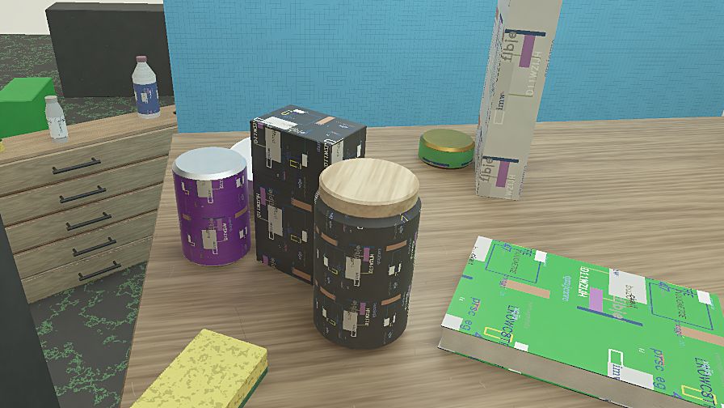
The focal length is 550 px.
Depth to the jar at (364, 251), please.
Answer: 43.3 centimetres
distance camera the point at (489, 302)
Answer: 51.8 centimetres
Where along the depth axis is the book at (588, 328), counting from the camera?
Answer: 49.3 centimetres
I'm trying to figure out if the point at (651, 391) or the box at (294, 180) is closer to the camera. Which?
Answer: The point at (651, 391)
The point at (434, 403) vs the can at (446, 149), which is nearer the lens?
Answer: The point at (434, 403)
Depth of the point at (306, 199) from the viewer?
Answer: 52.3 centimetres
